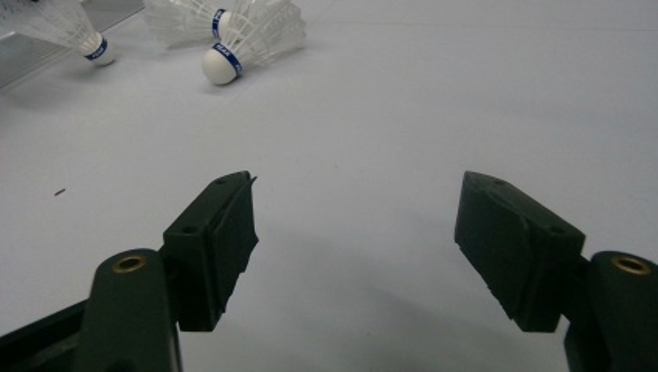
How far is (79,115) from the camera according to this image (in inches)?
10.22

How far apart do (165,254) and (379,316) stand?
8.1cm

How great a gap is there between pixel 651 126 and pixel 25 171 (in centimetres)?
36.1

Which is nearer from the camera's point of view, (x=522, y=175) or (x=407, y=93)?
(x=522, y=175)

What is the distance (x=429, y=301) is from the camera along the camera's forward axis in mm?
123

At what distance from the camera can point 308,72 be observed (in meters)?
0.251

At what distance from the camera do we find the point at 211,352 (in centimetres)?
12.2

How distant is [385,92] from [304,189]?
93mm

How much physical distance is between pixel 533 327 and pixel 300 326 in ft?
0.255

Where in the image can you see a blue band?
(227, 58)

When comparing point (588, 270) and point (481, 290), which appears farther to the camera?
point (481, 290)

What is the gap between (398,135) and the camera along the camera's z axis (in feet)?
0.615

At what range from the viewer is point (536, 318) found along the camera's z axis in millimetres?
71

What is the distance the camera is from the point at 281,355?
117mm

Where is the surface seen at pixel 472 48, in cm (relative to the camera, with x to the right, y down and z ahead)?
(10.3, -9.8, 23.9)

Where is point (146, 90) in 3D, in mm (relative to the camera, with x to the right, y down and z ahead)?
(-147, -77, 271)

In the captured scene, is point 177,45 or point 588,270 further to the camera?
point 177,45

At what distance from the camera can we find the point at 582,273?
0.067 meters
